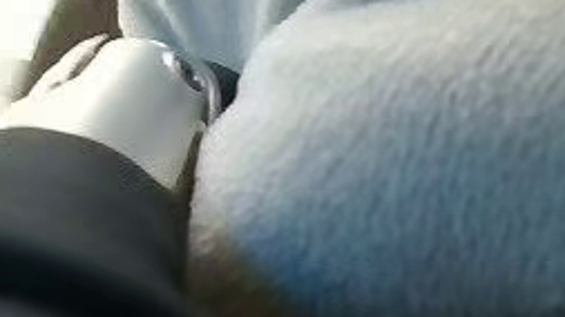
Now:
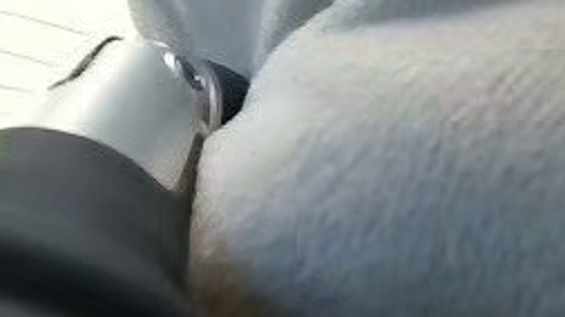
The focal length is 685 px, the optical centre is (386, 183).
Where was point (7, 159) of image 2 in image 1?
on the gripper
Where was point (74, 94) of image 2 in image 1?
on the gripper
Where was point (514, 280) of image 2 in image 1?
moved
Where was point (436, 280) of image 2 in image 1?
moved
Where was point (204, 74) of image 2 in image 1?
on the gripper
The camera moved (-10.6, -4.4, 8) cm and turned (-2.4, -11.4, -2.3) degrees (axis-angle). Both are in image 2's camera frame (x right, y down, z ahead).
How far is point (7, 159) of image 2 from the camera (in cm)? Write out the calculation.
Match in image 1: it moves with the camera, so can't triangulate
Depth by eye ≈ 6.2 cm
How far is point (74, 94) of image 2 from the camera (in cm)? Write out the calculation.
Match in image 1: it moves with the camera, so can't triangulate
Depth by eye ≈ 7.9 cm
